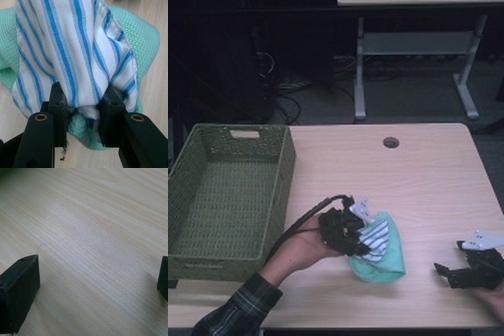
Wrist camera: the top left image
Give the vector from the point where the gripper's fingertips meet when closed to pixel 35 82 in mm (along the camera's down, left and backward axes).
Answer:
(-9, 30, 11)

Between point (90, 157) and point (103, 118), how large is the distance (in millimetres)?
102

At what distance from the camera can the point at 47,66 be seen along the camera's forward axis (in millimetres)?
95

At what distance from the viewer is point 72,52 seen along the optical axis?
0.259 ft

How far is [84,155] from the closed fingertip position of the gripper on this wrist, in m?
0.087

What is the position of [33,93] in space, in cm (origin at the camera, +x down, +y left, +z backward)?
(0.7, 3.5, -10.4)

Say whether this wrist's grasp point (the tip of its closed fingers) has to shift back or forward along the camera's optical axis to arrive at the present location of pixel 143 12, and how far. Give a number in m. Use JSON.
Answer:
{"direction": "forward", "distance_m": 0.111}

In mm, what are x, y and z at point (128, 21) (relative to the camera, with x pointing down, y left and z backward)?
(-42, -29, -106)

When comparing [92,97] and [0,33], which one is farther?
[0,33]

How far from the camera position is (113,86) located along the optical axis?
0.099m

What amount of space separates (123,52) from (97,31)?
20 millimetres

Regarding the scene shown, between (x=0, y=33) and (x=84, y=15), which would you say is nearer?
(x=84, y=15)

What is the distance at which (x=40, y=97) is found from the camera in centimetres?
10.3

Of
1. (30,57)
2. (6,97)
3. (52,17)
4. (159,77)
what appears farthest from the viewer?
(159,77)

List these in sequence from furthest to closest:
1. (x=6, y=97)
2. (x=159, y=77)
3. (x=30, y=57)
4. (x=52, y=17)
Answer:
(x=159, y=77)
(x=6, y=97)
(x=30, y=57)
(x=52, y=17)

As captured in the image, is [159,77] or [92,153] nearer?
[92,153]

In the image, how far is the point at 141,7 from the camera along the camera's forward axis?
0.226 metres

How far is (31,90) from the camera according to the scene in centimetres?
10.4

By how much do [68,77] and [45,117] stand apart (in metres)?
0.025

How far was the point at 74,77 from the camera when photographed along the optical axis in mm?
83

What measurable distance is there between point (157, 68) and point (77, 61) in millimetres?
159

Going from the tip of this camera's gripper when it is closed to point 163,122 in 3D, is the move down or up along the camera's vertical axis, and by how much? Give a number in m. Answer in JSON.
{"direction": "down", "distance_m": 0.038}

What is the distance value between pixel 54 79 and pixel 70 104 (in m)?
0.024

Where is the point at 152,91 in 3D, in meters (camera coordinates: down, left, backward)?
(0.009, -0.084, -0.197)

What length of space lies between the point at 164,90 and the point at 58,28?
170mm

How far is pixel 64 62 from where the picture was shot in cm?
8.1

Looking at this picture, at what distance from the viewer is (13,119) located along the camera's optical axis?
0.161 metres
